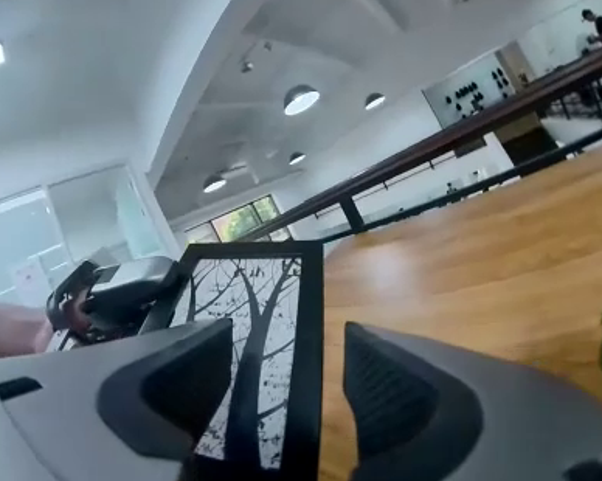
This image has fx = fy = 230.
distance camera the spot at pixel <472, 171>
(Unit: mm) I'd say 4258 mm.
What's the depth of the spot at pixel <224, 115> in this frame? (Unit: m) 3.86 m from the camera.
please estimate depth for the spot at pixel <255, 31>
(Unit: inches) I'd estimate 95 in.
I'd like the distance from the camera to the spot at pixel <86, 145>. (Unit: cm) 178 cm from the camera.
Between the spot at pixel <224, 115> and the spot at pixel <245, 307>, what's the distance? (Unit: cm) ~463 cm
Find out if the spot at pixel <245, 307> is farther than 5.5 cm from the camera yes
